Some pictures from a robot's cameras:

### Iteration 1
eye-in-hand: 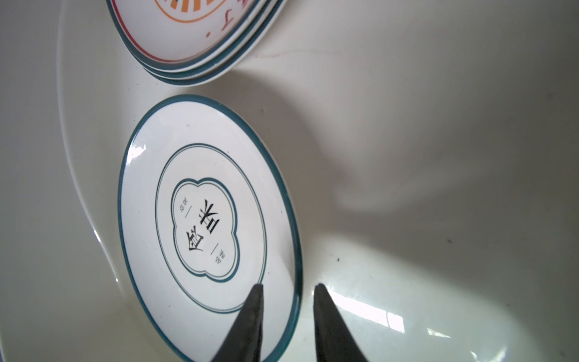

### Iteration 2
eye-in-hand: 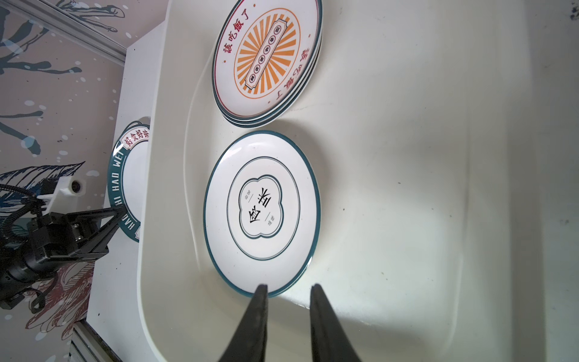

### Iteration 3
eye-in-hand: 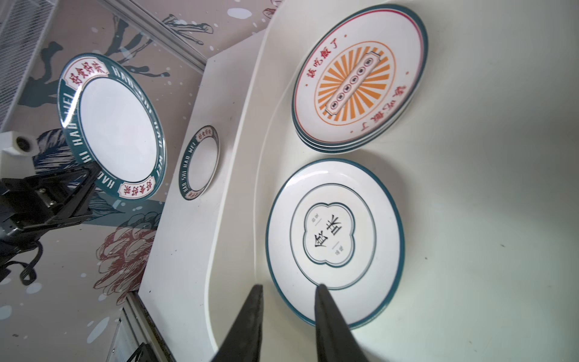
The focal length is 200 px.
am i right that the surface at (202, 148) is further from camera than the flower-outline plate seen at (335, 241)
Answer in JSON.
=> {"estimate": true}
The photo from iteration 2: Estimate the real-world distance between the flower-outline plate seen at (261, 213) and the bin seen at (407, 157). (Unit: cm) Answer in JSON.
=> {"estimate_cm": 16.6}
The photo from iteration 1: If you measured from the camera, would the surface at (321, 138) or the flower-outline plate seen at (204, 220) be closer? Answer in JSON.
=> {"estimate": "surface at (321, 138)"}
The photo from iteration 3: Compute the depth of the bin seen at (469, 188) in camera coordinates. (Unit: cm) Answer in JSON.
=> {"estimate_cm": 18.6}
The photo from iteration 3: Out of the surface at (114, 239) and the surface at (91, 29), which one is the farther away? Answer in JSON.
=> {"estimate": "surface at (114, 239)"}
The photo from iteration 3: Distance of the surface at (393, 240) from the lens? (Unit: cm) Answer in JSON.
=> {"estimate_cm": 19.1}
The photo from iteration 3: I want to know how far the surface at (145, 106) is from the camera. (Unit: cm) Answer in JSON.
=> {"estimate_cm": 24.6}
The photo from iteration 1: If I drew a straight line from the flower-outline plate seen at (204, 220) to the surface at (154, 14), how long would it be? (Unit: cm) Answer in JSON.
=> {"estimate_cm": 14.2}
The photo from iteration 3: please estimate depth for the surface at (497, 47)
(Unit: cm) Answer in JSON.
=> {"estimate_cm": 19.4}
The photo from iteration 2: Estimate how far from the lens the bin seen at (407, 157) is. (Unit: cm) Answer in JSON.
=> {"estimate_cm": 18.3}
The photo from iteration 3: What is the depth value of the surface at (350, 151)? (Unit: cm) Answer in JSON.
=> {"estimate_cm": 25.1}
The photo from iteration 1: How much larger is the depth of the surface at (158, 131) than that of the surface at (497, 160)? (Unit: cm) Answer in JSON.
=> {"estimate_cm": 6.4}
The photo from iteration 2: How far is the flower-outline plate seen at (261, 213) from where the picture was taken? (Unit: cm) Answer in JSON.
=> {"estimate_cm": 25.0}
